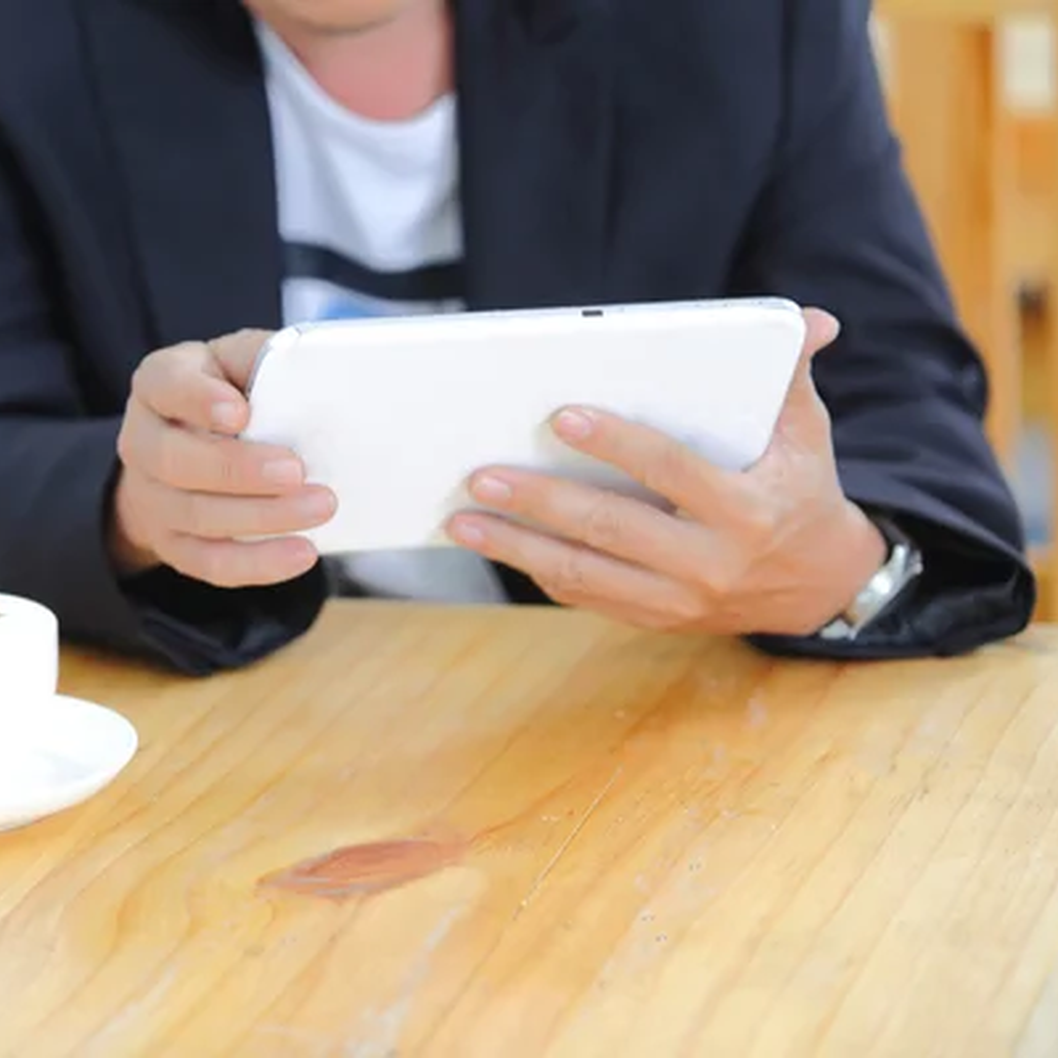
Based on the photo, the length of the white tablet is estimated at 0.20 m.
The camera sees the wristwatch at a depth of 1.46 m.
Along the camera's viewing axis, the white tablet is 1.32 m out.
